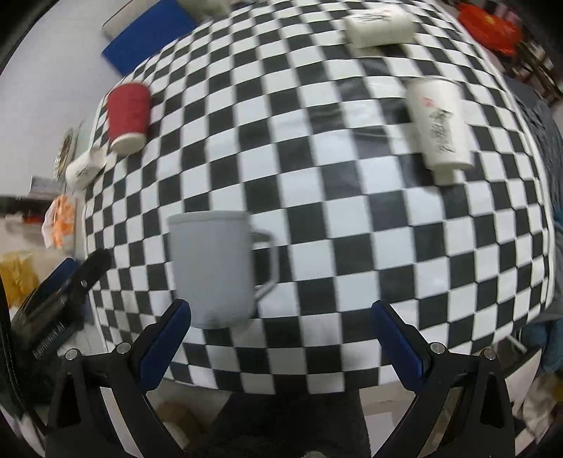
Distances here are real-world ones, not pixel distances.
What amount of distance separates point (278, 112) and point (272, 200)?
113 millimetres

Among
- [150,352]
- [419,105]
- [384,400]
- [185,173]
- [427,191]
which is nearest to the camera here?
[150,352]

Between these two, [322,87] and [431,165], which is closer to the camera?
[431,165]

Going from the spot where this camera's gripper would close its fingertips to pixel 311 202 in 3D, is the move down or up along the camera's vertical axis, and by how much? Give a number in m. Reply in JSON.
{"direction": "up", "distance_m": 0.076}

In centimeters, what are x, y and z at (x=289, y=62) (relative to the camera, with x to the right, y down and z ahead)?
(1.3, -24.7, 23.1)

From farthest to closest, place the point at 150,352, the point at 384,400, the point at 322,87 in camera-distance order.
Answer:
the point at 384,400, the point at 322,87, the point at 150,352

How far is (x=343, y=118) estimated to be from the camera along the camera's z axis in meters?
0.216

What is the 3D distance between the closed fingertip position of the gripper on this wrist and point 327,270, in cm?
10.5

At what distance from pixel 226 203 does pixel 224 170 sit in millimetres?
41

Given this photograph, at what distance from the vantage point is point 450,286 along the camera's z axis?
0.612 feet

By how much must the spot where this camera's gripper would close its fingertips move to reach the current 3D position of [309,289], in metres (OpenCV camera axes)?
(0.030, 0.017, 0.098)

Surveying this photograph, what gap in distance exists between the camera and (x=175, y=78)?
281mm

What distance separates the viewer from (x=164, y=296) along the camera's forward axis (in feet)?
0.905

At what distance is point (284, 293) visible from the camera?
233mm

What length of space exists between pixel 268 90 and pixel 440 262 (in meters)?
0.297

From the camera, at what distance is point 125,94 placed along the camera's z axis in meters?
0.222

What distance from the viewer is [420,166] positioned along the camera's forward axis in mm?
195

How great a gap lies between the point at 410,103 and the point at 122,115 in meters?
0.392

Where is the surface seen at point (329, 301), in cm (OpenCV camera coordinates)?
(5.3, 6.6, 22.1)

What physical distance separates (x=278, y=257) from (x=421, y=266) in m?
0.158

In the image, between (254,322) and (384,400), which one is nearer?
(254,322)

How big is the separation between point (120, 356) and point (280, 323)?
19.2 centimetres

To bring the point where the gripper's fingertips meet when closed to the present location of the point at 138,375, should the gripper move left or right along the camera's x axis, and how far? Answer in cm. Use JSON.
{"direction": "left", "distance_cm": 5.5}

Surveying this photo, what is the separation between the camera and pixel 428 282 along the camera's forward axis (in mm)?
194

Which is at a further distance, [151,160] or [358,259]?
[151,160]

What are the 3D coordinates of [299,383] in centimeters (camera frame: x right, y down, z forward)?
(2.5, 17.9, 22.8)

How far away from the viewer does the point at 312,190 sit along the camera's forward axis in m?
0.226
